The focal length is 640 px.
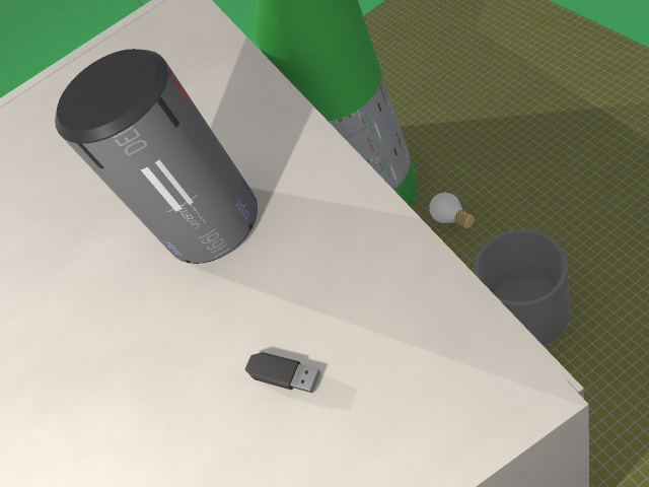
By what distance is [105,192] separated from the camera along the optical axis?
479 millimetres

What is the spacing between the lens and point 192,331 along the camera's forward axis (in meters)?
0.380

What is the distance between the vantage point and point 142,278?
417 millimetres

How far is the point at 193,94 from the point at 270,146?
105mm

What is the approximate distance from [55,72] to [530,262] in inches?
18.41

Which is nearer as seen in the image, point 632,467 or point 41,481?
point 41,481

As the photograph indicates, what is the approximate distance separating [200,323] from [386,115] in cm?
28.8

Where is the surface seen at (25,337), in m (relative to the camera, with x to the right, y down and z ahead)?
(-0.196, 0.062, 0.422)

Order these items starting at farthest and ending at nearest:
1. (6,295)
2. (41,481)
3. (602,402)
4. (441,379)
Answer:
(602,402) > (6,295) > (41,481) > (441,379)

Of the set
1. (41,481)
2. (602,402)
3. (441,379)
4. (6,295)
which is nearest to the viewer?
(441,379)

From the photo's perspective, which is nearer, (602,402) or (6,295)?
(6,295)

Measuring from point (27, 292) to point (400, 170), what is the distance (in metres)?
0.351

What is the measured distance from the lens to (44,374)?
0.399 metres

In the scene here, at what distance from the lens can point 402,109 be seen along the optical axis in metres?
0.755

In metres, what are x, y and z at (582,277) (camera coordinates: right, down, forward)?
(0.227, 0.030, 0.566)

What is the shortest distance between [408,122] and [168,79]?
45.3cm

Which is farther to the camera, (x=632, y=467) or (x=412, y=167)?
(x=412, y=167)

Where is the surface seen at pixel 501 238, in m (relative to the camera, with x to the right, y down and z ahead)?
(0.146, -0.004, 0.530)

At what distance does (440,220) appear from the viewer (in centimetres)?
63.1

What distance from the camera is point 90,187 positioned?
48.8cm

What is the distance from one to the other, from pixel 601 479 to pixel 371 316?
0.257 meters

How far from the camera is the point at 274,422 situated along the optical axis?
1.083 feet

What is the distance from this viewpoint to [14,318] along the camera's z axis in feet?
1.429
